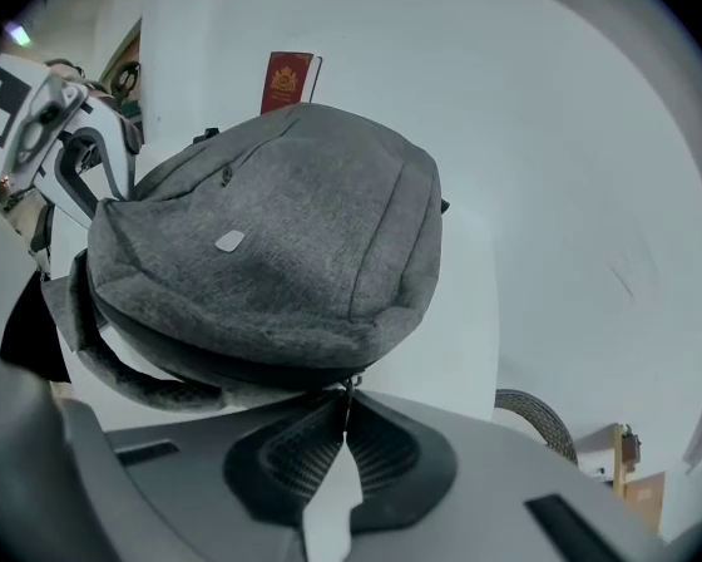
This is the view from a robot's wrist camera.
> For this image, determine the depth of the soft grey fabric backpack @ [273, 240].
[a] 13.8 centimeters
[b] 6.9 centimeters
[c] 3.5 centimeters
a
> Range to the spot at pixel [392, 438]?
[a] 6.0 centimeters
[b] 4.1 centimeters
a
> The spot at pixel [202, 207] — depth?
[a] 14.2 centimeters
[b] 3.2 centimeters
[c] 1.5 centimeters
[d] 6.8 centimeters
a
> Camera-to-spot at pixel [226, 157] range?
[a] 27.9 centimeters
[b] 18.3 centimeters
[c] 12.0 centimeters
b
